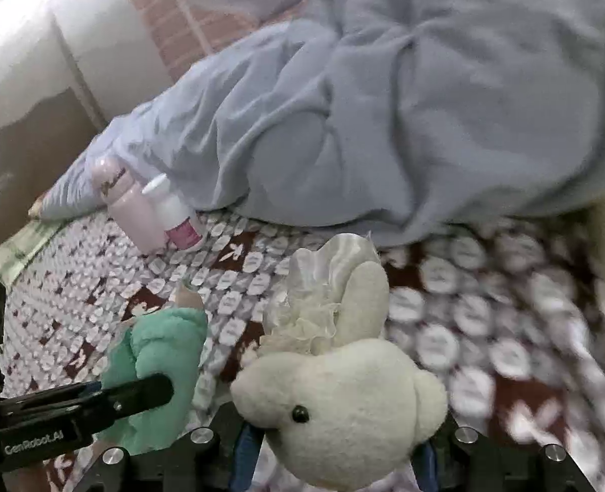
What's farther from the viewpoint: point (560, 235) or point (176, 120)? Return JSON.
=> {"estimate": "point (176, 120)"}
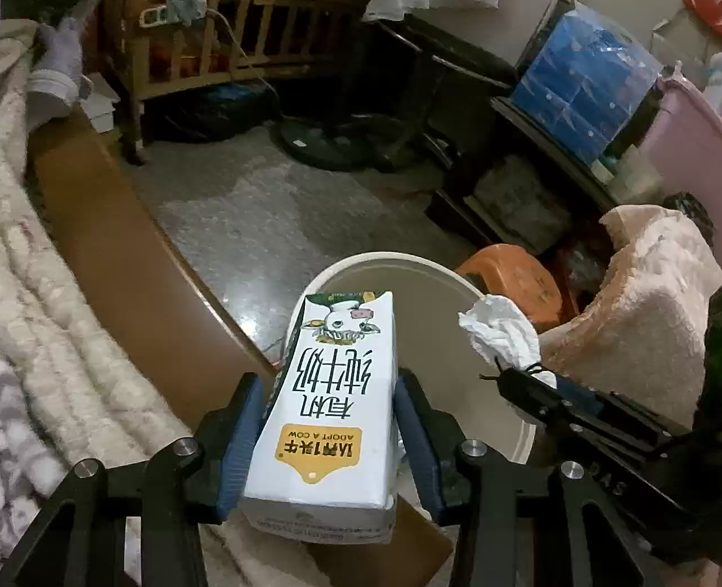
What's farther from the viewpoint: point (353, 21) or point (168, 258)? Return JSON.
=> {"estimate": "point (353, 21)"}
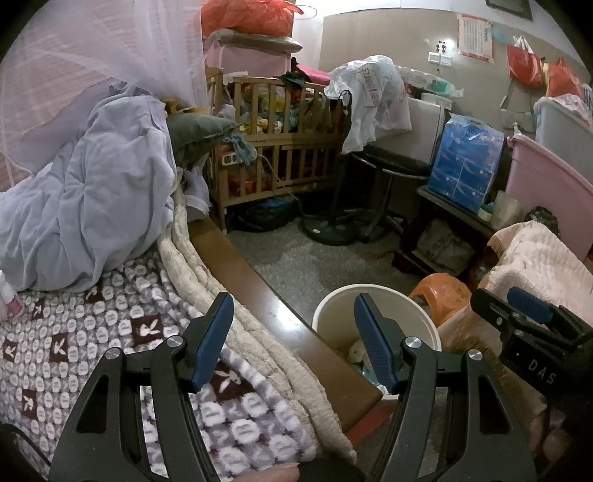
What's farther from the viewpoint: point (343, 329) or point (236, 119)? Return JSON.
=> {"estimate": "point (236, 119)"}
